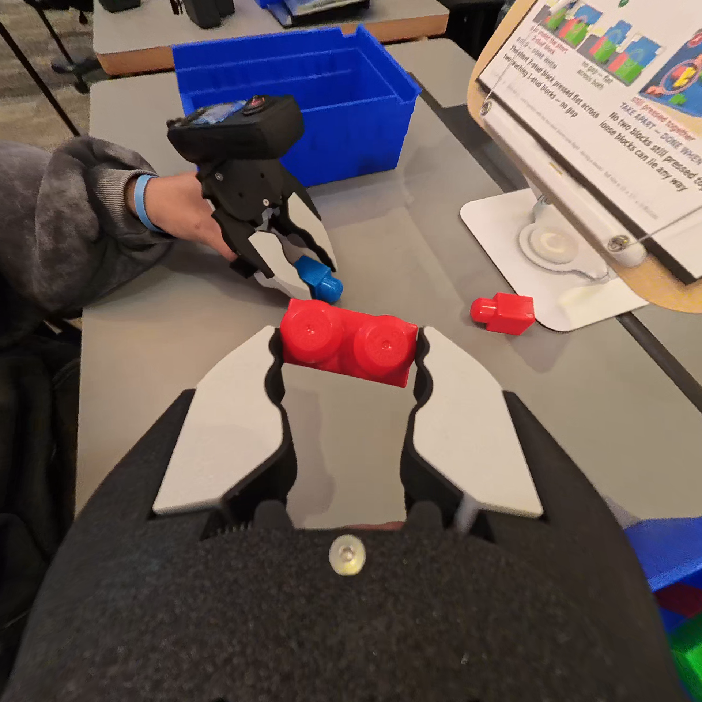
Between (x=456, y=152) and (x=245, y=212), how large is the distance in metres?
0.405

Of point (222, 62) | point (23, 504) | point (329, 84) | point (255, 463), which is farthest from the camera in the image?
point (329, 84)

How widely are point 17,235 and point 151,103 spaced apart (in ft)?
1.360

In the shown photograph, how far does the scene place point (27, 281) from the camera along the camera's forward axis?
0.994ft

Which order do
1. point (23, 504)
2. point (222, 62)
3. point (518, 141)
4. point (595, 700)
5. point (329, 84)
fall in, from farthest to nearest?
1. point (329, 84)
2. point (222, 62)
3. point (23, 504)
4. point (518, 141)
5. point (595, 700)

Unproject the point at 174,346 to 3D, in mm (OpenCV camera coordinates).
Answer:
(-188, -5, 315)

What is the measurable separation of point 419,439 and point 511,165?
56.6cm

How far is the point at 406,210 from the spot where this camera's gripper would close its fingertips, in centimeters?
34.5

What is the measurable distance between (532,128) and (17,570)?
24.45 inches

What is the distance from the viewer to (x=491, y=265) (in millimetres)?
379

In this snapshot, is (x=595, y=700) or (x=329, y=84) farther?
(x=329, y=84)

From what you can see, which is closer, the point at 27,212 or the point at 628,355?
the point at 27,212

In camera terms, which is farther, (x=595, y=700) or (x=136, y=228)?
(x=136, y=228)

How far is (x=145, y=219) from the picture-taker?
11.76 inches

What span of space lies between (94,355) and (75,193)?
6.11 inches

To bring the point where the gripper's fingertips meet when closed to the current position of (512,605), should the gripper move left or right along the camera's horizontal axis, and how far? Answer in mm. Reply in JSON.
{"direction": "right", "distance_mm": 25}

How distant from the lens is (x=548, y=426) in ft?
0.942

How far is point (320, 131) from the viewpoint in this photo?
0.366m

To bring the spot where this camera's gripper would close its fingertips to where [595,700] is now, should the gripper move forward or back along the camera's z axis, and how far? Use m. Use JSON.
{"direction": "back", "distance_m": 0.107}

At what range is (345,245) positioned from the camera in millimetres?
388

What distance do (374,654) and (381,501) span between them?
0.234 metres

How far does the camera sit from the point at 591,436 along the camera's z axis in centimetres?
28.4

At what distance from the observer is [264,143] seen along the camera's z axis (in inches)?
7.61

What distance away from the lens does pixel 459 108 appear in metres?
0.548

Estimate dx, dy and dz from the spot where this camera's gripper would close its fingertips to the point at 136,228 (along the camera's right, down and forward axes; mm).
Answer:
(-221, -117, 161)

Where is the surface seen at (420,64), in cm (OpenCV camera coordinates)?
(14.7, -60.3, 62.1)

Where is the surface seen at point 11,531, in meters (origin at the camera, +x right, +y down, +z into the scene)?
(-0.313, 0.166, 0.271)
